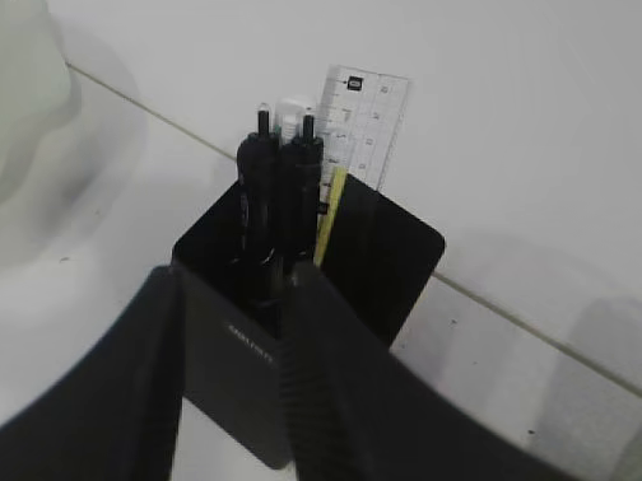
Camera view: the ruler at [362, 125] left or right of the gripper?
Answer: Right
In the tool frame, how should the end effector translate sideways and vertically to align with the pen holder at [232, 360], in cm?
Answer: Right by 0.2 cm, down by 8.8 cm
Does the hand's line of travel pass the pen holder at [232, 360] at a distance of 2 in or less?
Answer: No
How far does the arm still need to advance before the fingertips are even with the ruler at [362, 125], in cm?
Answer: About 11.0 cm
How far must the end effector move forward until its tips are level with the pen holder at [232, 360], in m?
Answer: About 0.074 m
